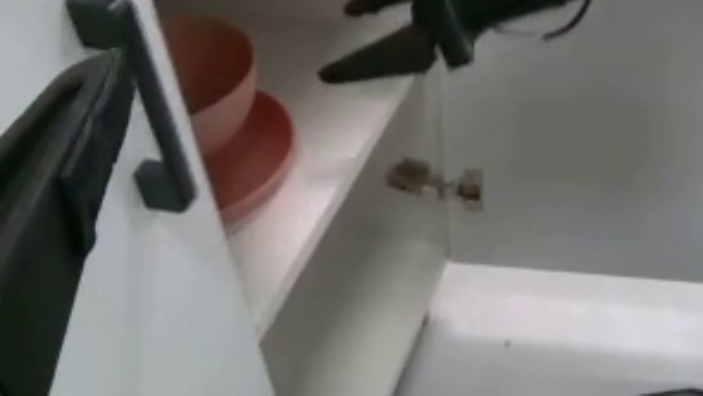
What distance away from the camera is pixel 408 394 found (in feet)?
3.00

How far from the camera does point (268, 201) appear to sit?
22.69 inches

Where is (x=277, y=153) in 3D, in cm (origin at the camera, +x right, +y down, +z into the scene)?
(-5.6, -3.4, 59.5)

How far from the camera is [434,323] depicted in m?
0.98

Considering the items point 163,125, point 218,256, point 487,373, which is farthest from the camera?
point 487,373

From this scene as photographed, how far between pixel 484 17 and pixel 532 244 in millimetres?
429

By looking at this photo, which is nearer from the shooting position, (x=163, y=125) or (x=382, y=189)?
(x=163, y=125)

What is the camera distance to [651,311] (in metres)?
0.97

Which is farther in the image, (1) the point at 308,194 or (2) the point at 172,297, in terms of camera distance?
(1) the point at 308,194

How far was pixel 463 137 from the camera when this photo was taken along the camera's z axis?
0.79m

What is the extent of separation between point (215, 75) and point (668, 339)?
0.64 m

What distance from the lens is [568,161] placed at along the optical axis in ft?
2.58

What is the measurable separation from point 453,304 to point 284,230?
1.614ft

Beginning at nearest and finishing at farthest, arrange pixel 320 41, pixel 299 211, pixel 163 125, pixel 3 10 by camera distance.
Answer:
pixel 3 10 < pixel 163 125 < pixel 299 211 < pixel 320 41

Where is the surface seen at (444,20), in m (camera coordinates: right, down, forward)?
(0.061, -0.115, 0.496)

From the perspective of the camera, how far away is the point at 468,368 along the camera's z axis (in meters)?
0.93

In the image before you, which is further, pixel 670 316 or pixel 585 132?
pixel 670 316

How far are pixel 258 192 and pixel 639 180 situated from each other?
0.42 m

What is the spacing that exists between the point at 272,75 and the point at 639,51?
334 mm

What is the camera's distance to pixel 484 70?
0.74 metres

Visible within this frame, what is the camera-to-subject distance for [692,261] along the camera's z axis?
2.772ft

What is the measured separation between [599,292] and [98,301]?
81.2cm

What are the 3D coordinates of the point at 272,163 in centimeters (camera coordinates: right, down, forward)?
(-5.8, -2.6, 58.6)
